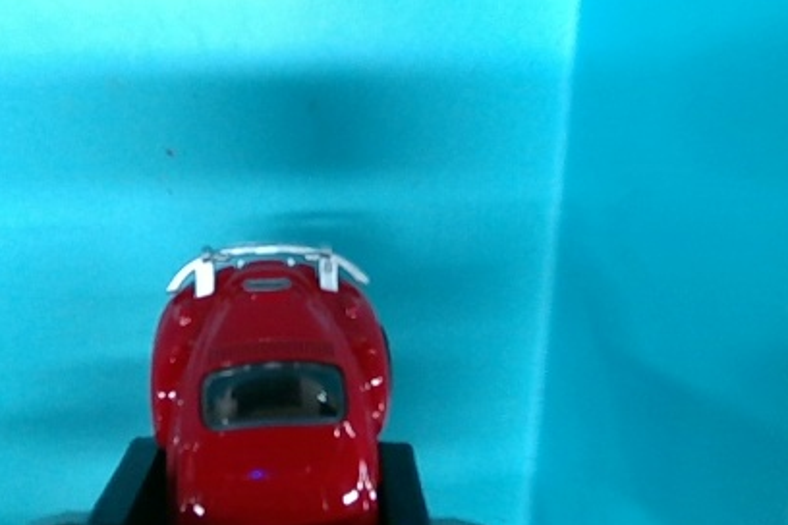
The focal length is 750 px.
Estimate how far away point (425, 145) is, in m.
0.210
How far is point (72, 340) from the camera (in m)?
0.209
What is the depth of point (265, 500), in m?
0.117
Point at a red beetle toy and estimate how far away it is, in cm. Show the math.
Location: (269, 471)
Endpoints: (165, 460), (379, 460)
Size in the image = 379 - 165 = 214 px
Real size ≈ 3.6 cm
Depth = focal length * real size / size in the image = 750 * 3.6 / 214 = 12.6 cm
